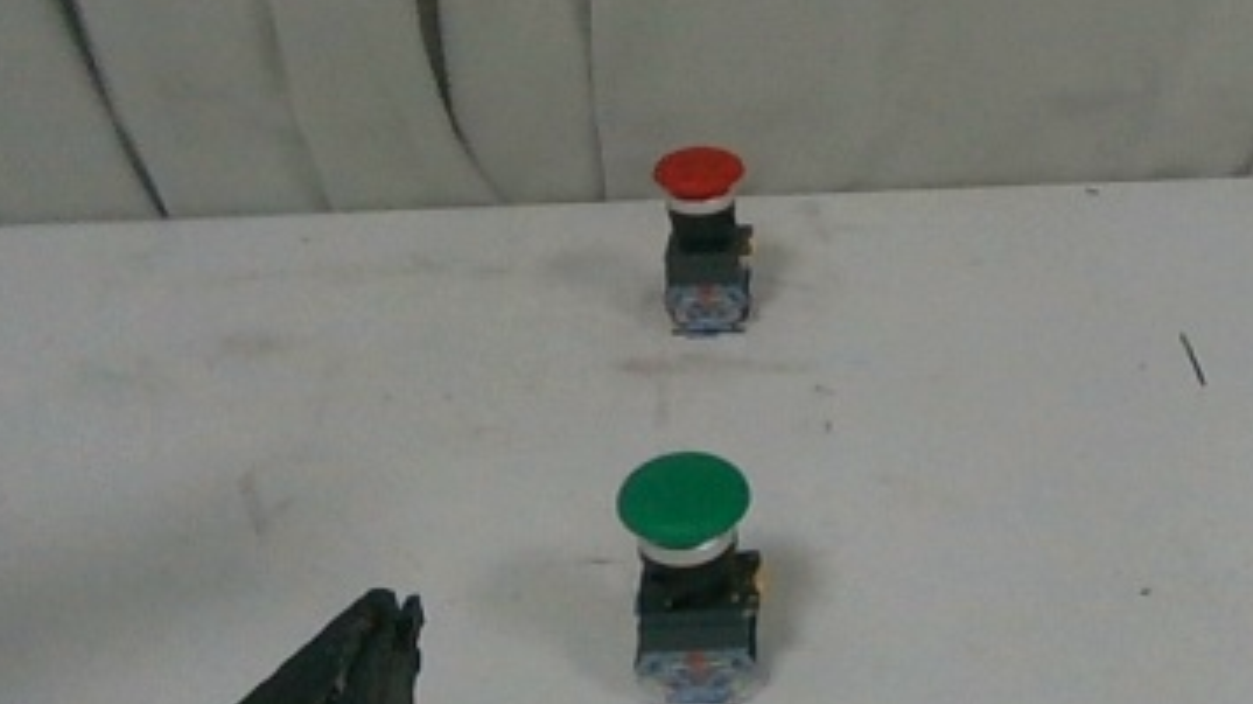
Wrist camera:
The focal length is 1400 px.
[request] Compute the depth of the green button at (680, 502) in camera coordinates.
1. 6 in
2. 26 in
3. 10 in
4. 16 in
[reply] 4
[request] How far back from the lens is the red button at (694, 176)?
1. 47 in
2. 23 in
3. 33 in
[reply] 2
[request] 0.97 in of clearance, enough for the green button at (680, 502)?
1. No
2. Yes
[reply] 1
